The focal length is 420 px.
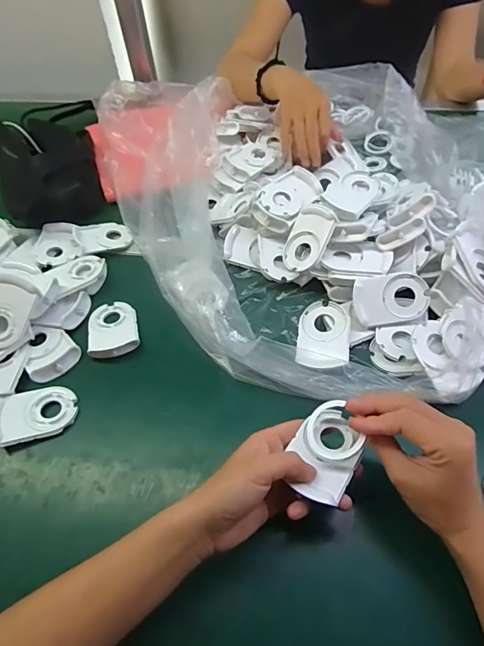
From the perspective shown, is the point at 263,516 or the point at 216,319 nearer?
the point at 263,516

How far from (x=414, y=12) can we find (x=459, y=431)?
0.867 metres

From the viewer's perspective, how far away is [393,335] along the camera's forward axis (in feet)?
1.558

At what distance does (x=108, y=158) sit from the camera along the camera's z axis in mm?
631

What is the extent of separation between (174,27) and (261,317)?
144.8 centimetres

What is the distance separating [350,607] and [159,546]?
6.66 inches

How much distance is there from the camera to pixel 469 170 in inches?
22.23

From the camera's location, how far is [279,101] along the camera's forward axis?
0.690m

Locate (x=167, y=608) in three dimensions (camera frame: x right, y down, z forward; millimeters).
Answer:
(-59, 228, 334)

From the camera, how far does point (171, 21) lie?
1478 mm

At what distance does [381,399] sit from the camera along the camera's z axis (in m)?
0.330

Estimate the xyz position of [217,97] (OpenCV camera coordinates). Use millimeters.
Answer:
(-44, -417, 773)

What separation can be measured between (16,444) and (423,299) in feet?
1.523

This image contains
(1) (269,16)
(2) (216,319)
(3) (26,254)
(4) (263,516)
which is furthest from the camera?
(1) (269,16)

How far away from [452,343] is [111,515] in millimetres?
381

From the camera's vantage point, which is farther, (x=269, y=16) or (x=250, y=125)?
(x=269, y=16)

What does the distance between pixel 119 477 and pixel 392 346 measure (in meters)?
0.321

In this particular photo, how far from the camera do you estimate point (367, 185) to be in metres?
0.556

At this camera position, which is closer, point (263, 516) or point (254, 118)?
point (263, 516)

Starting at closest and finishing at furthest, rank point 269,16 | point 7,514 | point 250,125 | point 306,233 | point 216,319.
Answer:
1. point 7,514
2. point 216,319
3. point 306,233
4. point 250,125
5. point 269,16

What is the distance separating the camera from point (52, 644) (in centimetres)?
28.2

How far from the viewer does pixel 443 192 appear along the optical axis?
567 millimetres

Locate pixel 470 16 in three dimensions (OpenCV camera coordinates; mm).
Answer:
(447, -598, 799)
